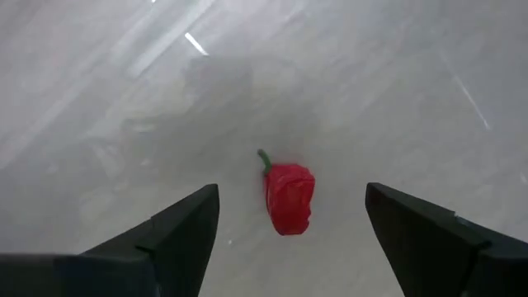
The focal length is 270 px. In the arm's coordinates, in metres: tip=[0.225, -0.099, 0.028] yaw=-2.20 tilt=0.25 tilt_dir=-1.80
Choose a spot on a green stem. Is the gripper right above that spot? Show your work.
Green stem: at (266, 162)
Going straight down, the gripper lands at: (280, 184)
Gap right in the picture ~ -0.003 m
Gap up in the picture ~ 0.005 m
Picture right, in the arm's axes = (cos(yaw), sin(yaw)) = (cos(-2.20), sin(-2.20)) = (-0.589, -0.808)
Picture up, in the arm's axes = (-sin(yaw), cos(yaw)) = (0.808, -0.589)
Move = gap right * picture right + gap up * picture up = -0.003 * (-0.589, -0.808) + 0.005 * (0.808, -0.589) = (0.006, -0.001) m
Goal = tip + move = (0.225, -0.099) + (0.006, -0.001) = (0.231, -0.100) m
Length of the move = sqrt(0.006**2 + (-0.001)**2) = 0.006 m
Lined up (within 0.02 m)? 0.006 < 0.02, so yes
